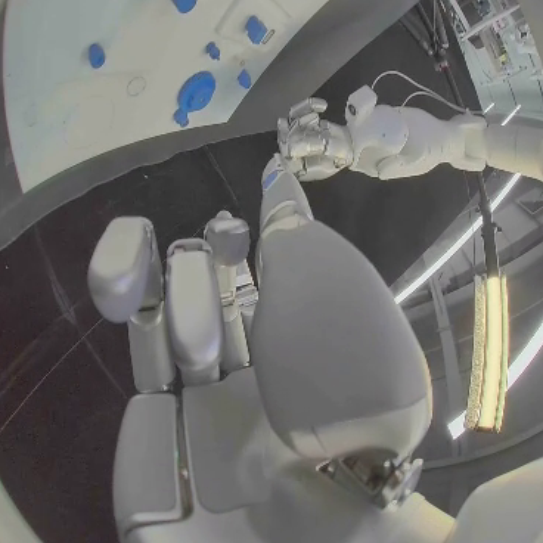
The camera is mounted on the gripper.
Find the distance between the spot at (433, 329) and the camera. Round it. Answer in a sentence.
Along the camera's viewing axis, the spot at (433, 329) is 226 cm out.
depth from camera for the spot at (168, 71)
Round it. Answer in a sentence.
The z-distance from the camera to the spot at (168, 71) is 17 cm.
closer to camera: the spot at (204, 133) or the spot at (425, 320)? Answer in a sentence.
When the spot at (204, 133) and the spot at (425, 320) are compared by distance to the camera, the closer is the spot at (204, 133).
